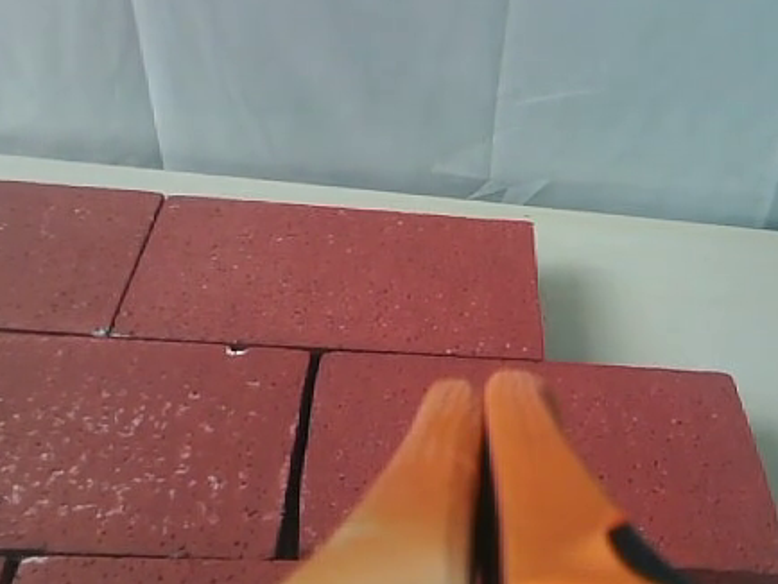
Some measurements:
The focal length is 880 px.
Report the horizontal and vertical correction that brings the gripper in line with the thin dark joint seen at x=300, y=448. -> left by 9.2 centimeters and down by 19.6 centimeters
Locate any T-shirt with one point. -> T-shirt not visible
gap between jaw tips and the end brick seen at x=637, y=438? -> around 36.6 centimeters
